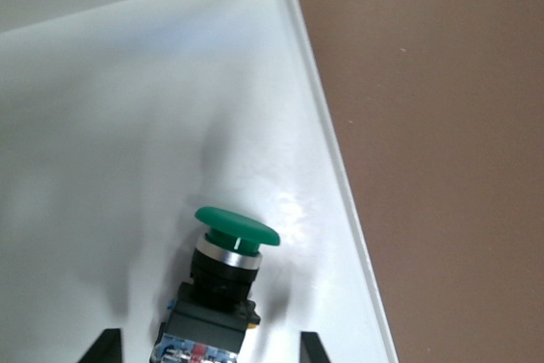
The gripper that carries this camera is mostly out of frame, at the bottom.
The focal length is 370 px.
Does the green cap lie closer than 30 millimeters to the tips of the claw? nope
